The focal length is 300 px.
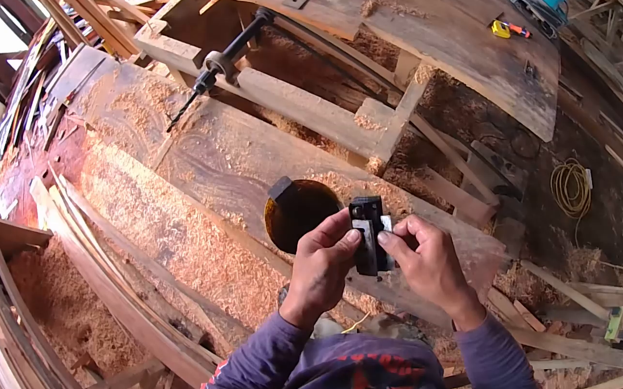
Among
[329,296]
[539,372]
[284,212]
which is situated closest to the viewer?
[329,296]

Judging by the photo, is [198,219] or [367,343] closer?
[367,343]

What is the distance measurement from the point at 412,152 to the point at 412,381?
4.171ft

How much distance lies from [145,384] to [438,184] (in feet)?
5.970

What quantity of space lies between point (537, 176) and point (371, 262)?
180.5 centimetres

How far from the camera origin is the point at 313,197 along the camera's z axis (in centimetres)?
66.7

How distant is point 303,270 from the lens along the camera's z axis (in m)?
0.351

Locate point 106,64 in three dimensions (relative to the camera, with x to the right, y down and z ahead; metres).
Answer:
(-0.869, -0.527, 0.929)

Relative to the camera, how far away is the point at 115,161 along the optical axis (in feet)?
5.457

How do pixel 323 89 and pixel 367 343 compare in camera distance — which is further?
pixel 323 89

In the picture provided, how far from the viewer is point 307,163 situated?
0.791 metres

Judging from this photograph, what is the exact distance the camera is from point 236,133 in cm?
82.7

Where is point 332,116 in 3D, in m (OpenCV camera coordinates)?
(0.055, -0.209, 0.774)

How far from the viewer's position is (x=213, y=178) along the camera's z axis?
796 mm

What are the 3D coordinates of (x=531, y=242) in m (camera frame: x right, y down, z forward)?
(1.298, 0.293, 1.399)

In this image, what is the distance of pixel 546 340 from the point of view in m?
0.783

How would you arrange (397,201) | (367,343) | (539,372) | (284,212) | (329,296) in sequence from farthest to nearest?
(539,372) → (397,201) → (284,212) → (367,343) → (329,296)

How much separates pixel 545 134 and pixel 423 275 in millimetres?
795

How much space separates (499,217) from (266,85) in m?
1.052

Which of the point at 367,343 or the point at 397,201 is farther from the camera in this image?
the point at 397,201

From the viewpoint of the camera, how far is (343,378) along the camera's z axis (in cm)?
37.2

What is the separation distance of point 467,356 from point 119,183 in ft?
6.475

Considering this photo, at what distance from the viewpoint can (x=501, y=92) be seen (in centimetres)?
74.9
